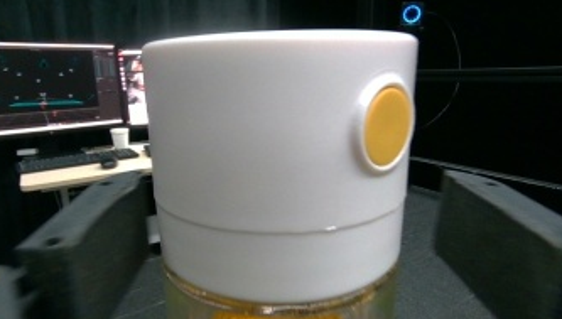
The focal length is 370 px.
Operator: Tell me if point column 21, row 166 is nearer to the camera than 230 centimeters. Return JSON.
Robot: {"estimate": true}
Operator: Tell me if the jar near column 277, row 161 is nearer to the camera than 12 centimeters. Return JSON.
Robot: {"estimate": true}
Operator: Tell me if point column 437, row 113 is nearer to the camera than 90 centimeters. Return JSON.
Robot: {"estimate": false}
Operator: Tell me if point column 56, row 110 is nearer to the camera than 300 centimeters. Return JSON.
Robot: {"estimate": true}
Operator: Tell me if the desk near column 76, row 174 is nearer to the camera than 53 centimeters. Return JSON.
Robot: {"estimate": false}
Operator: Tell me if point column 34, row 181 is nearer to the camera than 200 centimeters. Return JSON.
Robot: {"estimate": true}
